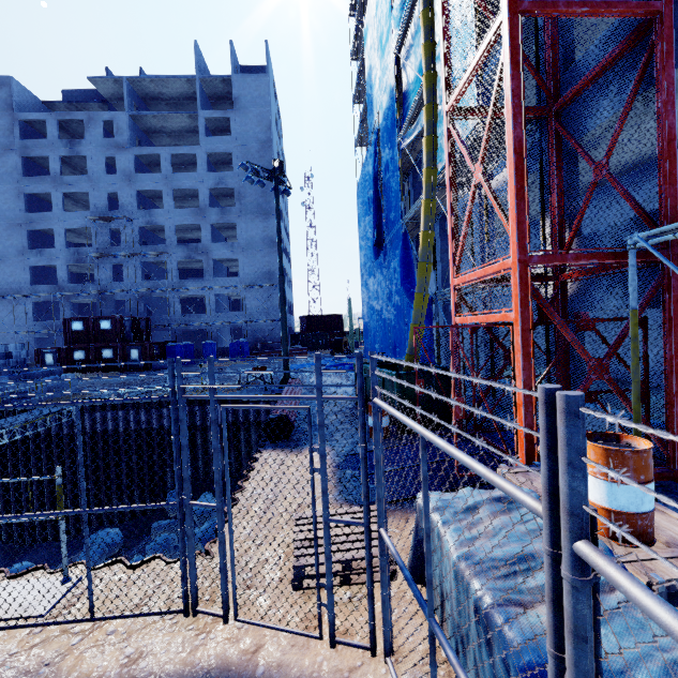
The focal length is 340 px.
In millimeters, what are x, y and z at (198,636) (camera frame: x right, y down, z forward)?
(-1378, 2924, 3384)

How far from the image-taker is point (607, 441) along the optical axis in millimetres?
3625

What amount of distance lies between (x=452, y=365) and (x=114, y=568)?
18.5 feet

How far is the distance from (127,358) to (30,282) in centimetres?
1848

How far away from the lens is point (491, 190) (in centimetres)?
635

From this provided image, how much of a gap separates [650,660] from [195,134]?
5313 centimetres

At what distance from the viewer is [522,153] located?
5432 mm

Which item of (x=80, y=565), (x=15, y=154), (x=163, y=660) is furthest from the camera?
(x=15, y=154)

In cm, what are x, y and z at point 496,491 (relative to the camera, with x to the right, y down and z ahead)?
(183, 177, 400)

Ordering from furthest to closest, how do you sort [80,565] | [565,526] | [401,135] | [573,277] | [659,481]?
[401,135] → [573,277] → [659,481] → [80,565] → [565,526]

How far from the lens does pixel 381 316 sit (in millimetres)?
23011

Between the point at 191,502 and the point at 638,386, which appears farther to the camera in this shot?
the point at 638,386

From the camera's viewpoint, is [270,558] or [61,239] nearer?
[270,558]

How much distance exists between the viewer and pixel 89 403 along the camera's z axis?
350 centimetres

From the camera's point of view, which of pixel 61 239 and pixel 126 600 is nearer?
pixel 126 600

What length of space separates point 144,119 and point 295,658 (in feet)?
167

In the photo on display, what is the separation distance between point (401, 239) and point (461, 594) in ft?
51.0

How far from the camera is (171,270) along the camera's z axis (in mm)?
38779

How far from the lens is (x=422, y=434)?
1957 mm

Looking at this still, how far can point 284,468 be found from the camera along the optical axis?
297 inches

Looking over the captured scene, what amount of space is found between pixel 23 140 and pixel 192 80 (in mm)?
19661

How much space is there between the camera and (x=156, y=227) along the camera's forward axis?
135ft

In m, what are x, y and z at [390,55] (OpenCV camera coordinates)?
(2.57, -14.18, 17.03)
